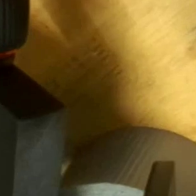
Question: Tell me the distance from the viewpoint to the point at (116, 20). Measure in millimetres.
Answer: ~221 millimetres

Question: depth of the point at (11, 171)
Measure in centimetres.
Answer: ~17.2 centimetres

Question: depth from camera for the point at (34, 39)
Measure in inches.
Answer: ~9.6 inches

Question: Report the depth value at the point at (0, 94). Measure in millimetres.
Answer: ~173 millimetres

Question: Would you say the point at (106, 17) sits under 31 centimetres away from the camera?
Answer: yep

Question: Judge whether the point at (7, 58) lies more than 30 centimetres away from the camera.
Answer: nope

